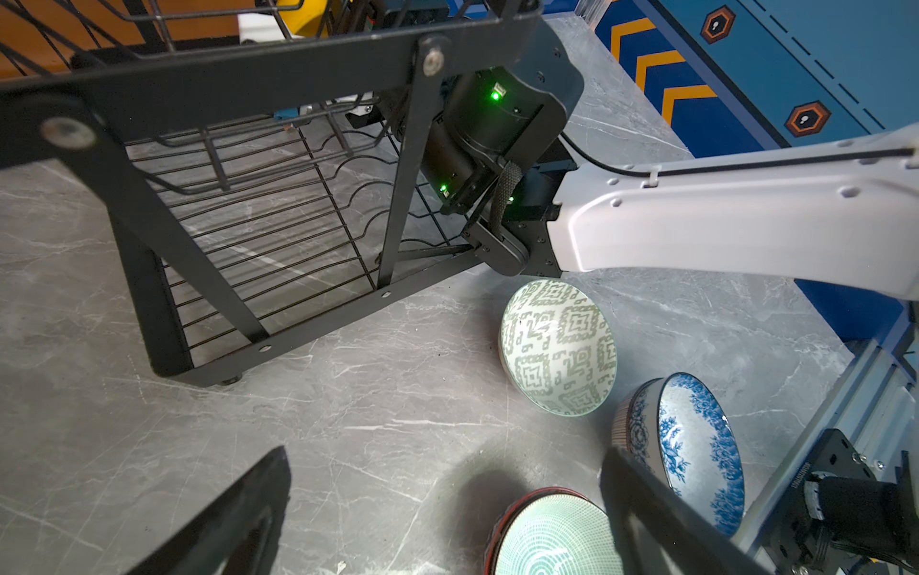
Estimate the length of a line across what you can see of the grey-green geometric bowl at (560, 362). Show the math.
True size ≈ 11.1 cm
Opposite edges: (518, 388), (598, 308)
Apparent size = sqrt((598 - 518)^2 + (388 - 308)^2) = 113 px
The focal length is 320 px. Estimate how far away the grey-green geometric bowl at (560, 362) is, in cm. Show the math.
Distance from the camera = focal length * true size / apparent size = 320 * 11.1 / 113 = 31.4 cm
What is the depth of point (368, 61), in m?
0.092
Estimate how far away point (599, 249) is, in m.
0.225
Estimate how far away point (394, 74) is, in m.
0.100
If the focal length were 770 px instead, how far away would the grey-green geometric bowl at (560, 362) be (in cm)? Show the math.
Distance from the camera = focal length * true size / apparent size = 770 * 11.1 / 113 = 75.6 cm
